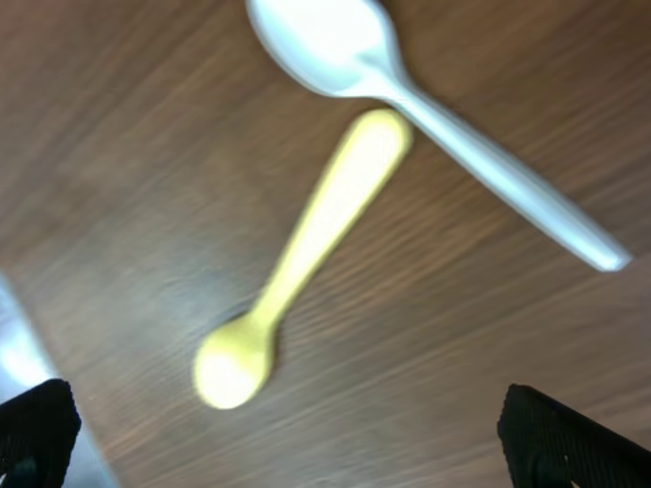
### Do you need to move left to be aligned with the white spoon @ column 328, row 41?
No

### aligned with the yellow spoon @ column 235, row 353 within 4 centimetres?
No

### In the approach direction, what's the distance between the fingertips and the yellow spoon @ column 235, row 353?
I'd say 3.5 inches.

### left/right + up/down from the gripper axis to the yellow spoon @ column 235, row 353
It's 1.0 inches left and 2.3 inches down in the gripper's frame.

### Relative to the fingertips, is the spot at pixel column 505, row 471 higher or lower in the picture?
In the picture, the spot at pixel column 505, row 471 appears lower than the fingertips.

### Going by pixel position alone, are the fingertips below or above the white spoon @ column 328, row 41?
The fingertips appear below the white spoon @ column 328, row 41 in the picture.

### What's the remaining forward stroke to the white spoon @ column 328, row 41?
4.5 inches along the approach axis.

